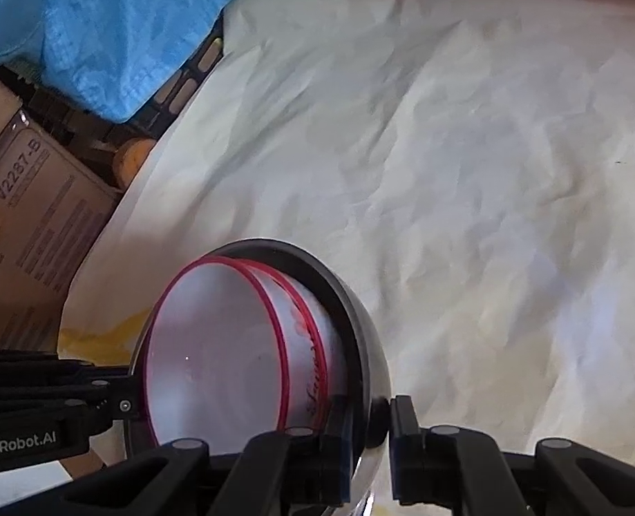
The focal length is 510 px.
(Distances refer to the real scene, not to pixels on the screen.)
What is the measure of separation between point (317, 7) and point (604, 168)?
0.256 m

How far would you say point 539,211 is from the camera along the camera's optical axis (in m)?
0.232

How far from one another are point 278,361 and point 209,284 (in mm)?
39

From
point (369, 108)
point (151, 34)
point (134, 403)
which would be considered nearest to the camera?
point (134, 403)

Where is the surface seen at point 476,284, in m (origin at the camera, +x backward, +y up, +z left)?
(-0.239, -0.013, -0.077)

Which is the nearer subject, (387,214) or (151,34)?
(387,214)

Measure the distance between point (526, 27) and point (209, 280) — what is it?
24.0 centimetres

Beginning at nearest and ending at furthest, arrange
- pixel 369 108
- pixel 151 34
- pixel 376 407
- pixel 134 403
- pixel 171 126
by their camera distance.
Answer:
1. pixel 376 407
2. pixel 134 403
3. pixel 369 108
4. pixel 151 34
5. pixel 171 126

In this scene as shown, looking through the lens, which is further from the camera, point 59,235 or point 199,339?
point 59,235

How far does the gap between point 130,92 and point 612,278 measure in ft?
1.181

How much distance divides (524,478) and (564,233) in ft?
0.562

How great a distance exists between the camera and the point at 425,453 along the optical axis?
0.315 feet

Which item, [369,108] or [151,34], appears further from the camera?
[151,34]

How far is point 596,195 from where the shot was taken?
8.53 inches

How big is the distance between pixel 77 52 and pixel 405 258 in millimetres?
266

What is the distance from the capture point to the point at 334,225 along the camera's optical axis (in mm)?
299

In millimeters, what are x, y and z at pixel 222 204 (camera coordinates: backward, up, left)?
(-355, 38, 67)

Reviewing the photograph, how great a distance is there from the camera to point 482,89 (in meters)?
0.276

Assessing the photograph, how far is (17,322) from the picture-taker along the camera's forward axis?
0.363 m

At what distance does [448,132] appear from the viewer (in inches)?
10.97

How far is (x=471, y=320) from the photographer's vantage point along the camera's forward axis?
0.234m

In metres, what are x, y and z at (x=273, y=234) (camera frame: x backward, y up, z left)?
(-0.321, 0.015, 0.027)

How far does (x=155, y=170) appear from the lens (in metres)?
0.383
